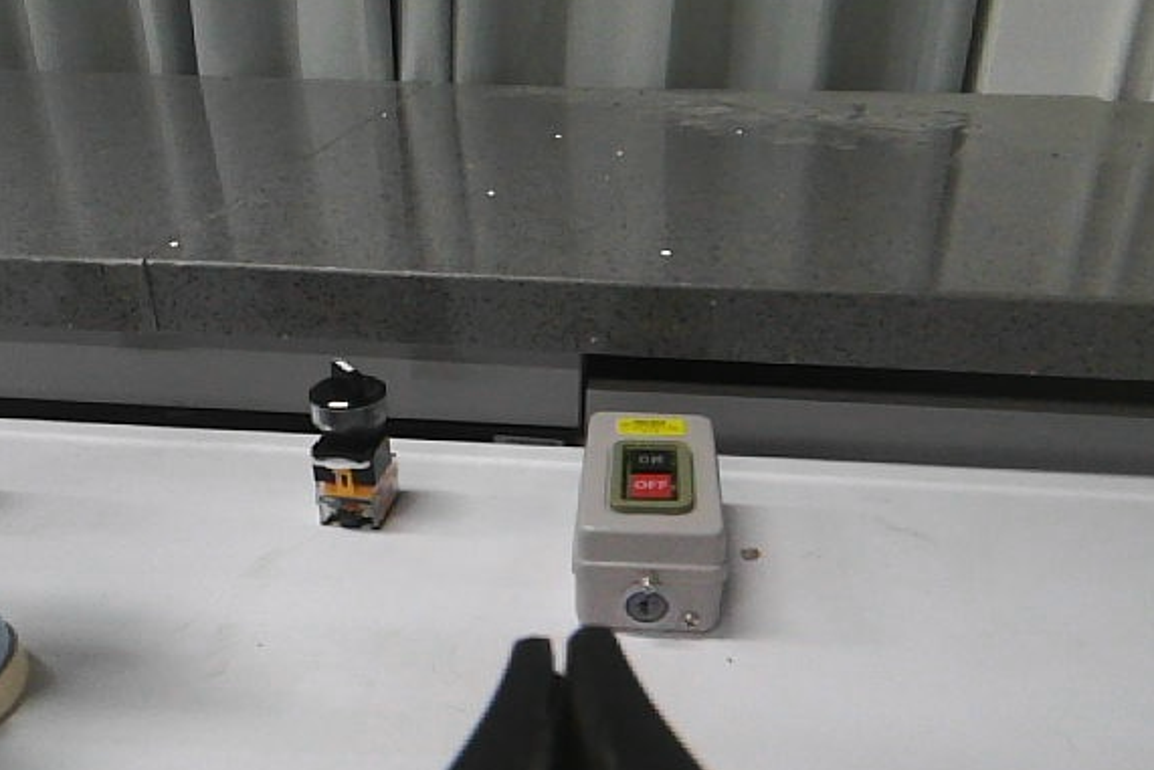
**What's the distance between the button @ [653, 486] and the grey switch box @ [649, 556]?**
About 3.2 cm.

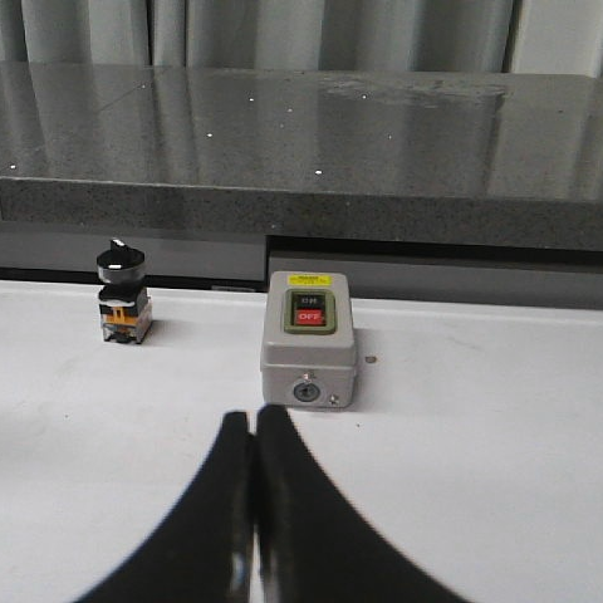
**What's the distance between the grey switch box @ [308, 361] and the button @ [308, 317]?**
About 3.2 cm.

